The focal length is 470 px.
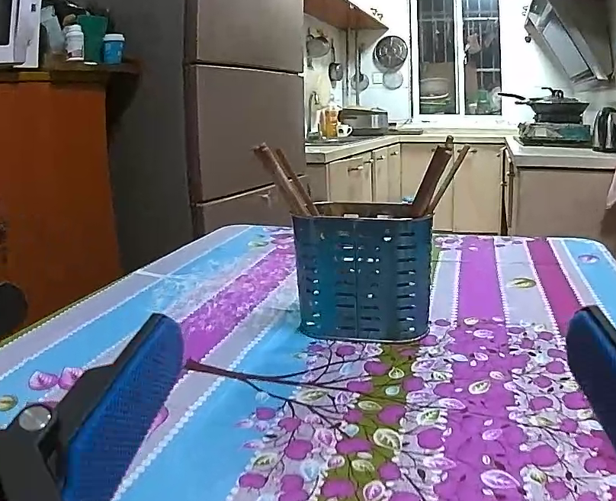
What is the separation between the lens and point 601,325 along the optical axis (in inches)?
3.55

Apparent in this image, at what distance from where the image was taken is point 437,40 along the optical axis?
11.334ft

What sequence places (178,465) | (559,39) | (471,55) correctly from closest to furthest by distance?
(178,465)
(559,39)
(471,55)

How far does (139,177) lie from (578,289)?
1100 millimetres

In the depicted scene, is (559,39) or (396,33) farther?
(396,33)

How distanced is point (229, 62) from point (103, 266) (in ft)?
2.096

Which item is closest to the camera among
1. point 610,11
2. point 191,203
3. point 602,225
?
point 191,203

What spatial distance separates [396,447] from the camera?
1.102 ft

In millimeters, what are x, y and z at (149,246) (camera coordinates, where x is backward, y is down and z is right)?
(-1276, -2, -449)

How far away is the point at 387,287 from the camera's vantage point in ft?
1.569

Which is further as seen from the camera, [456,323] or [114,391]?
[456,323]

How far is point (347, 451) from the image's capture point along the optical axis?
0.336 metres

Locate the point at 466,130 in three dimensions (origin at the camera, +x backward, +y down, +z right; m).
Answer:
(-3.274, -0.892, 1.183)

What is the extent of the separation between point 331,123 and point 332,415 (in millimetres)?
2985

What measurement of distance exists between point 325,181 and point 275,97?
2.299ft

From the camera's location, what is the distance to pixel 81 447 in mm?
74

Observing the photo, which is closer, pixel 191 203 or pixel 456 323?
pixel 456 323

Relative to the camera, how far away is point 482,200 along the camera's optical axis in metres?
3.142

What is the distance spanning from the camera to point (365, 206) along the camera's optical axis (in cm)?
53.2

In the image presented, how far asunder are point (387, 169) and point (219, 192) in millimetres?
1952

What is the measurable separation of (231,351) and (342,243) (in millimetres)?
169

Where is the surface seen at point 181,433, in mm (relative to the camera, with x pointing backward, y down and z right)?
(-363, 155, -109)

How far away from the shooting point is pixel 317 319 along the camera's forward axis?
1.693 feet
